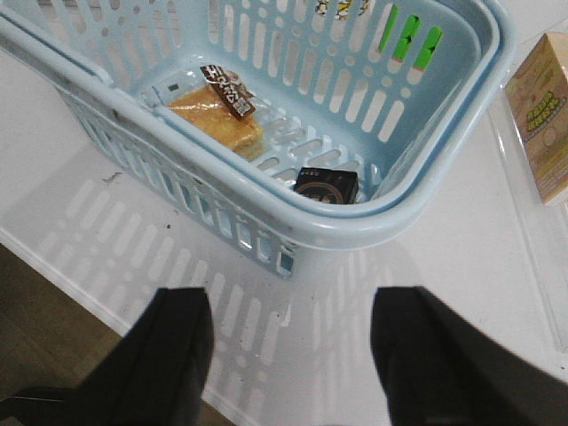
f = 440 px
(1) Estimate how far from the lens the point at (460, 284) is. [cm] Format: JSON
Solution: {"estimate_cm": 39.7}
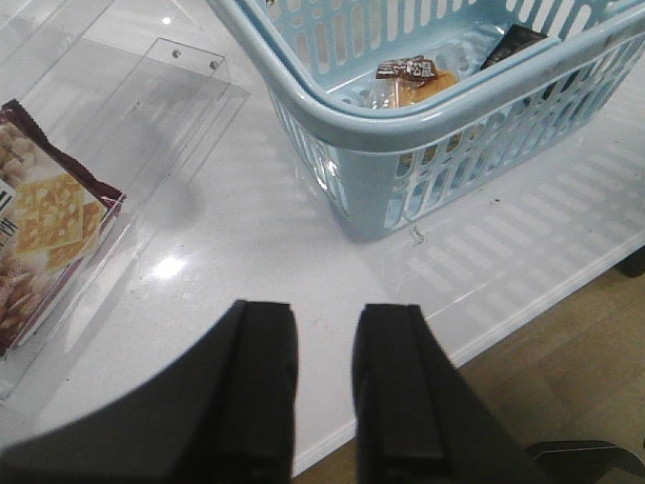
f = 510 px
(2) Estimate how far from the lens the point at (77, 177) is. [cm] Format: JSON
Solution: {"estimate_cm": 40.7}
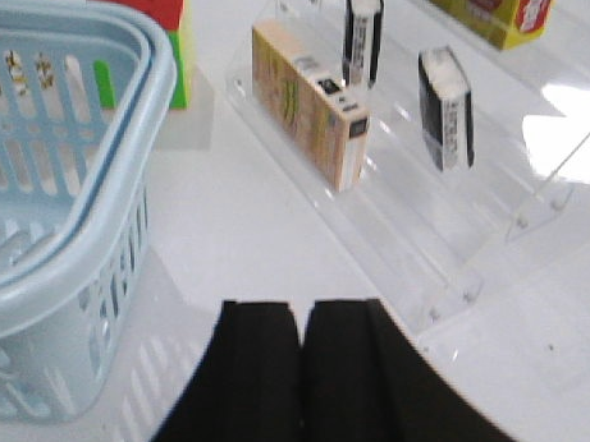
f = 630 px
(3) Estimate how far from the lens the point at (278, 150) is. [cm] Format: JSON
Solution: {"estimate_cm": 58.0}
